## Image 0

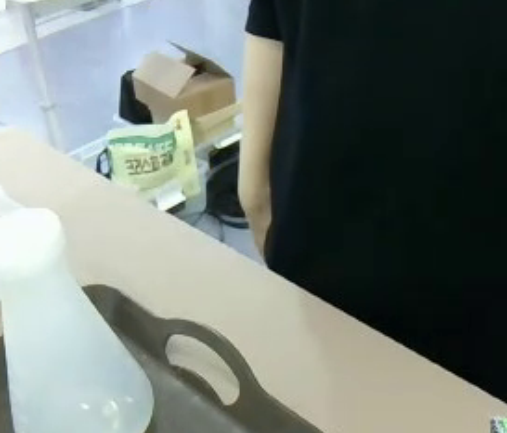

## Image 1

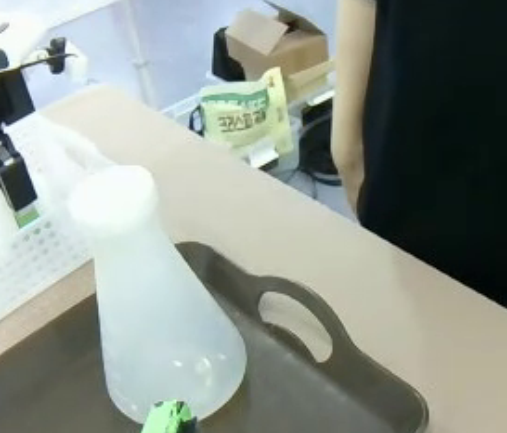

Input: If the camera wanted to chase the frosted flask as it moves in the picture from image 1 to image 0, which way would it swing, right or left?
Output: left
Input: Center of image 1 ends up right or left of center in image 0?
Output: left
